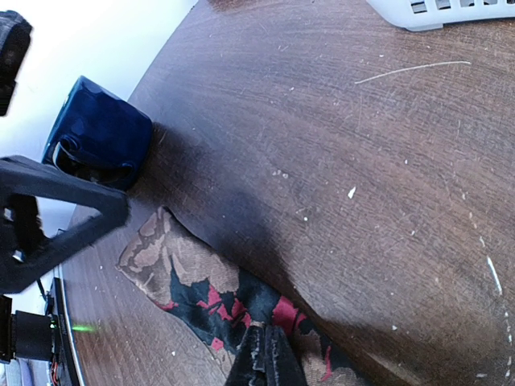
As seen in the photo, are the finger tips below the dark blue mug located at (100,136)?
yes
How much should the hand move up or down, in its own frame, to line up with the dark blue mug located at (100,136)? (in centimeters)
5.2 cm up
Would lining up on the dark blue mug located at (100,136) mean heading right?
no
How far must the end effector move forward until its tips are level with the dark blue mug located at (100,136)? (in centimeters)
12.5 cm
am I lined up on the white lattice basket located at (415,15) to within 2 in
no
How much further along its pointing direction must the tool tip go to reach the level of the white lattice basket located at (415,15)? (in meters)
0.045 m
